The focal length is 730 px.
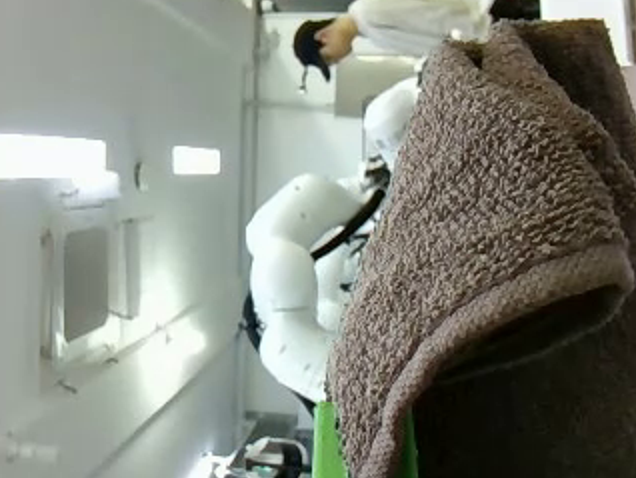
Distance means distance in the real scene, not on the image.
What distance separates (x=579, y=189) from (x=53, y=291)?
3.184 m

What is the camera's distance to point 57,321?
307.5cm

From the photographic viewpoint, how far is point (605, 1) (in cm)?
75.9

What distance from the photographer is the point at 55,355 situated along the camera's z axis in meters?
3.073

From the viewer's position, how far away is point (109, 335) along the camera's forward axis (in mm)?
3633

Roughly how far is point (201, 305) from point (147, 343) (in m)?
0.990

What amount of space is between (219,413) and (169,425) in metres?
1.094

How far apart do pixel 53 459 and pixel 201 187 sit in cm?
260.5

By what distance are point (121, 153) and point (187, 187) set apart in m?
1.049

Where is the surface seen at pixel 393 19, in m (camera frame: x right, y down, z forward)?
(0.301, -0.837, 2.708)

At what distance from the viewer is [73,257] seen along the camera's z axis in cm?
326.5

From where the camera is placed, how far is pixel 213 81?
5286 mm

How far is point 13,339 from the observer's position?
275.6 centimetres

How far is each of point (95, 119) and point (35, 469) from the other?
67.37 inches

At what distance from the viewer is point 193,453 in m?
5.034

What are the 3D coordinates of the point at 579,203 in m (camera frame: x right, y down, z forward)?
(0.043, -0.006, 0.115)

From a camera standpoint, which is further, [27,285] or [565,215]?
[27,285]

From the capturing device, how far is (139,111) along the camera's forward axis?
3.984 metres

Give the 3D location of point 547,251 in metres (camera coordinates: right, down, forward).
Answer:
(0.037, 0.002, 0.113)
